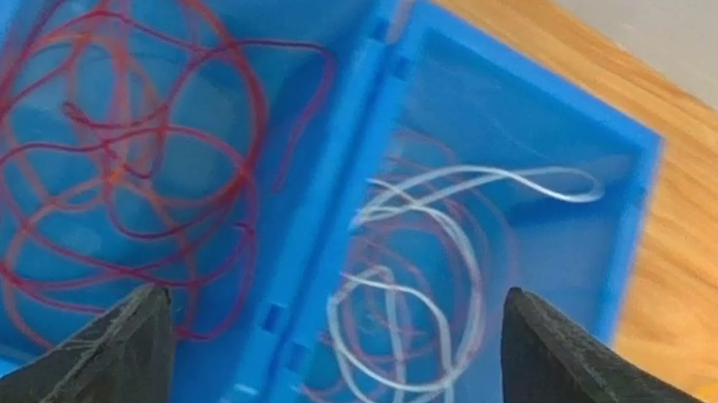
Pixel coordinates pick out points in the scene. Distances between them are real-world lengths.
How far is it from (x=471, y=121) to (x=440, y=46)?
0.231 feet

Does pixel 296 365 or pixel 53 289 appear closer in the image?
pixel 296 365

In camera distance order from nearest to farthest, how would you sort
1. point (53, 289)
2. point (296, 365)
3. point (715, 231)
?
point (296, 365), point (53, 289), point (715, 231)

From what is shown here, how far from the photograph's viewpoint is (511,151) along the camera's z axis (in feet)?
1.619

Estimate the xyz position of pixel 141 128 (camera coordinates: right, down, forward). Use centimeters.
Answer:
(-11.1, -3.7, 44.7)

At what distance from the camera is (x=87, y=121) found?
436mm

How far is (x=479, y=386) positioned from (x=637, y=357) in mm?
141

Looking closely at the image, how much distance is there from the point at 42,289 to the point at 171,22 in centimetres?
15.2

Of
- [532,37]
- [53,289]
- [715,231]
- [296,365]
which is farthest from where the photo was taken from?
[715,231]

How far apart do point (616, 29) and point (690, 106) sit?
0.278ft

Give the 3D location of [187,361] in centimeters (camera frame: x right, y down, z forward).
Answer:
(-8.2, 7.7, 42.0)

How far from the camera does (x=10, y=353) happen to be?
40.5 cm

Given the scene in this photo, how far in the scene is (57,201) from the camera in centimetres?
42.6

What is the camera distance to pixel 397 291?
49.3 cm

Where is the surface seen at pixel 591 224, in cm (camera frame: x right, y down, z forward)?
(11.9, 1.2, 45.5)

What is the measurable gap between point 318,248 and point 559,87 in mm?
149

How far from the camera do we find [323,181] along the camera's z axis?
0.369 meters

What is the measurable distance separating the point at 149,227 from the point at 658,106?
356 millimetres

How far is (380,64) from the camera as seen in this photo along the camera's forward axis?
1.291 feet

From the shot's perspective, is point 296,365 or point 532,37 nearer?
point 296,365

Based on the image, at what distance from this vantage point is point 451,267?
51.3 centimetres

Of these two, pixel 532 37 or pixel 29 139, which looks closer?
pixel 29 139

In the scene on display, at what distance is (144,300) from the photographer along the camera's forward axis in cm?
13.4
